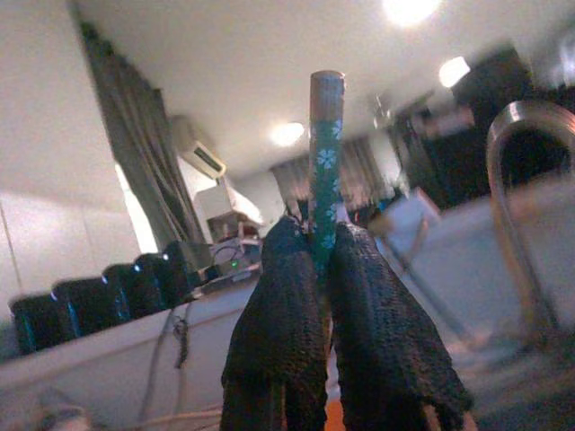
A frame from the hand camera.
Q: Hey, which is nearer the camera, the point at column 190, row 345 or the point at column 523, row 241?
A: point at column 523, row 241
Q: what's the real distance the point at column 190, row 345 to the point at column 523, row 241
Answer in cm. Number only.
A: 51.2
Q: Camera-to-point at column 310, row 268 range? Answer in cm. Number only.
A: 7.4
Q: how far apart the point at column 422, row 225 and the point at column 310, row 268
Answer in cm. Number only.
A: 48.4
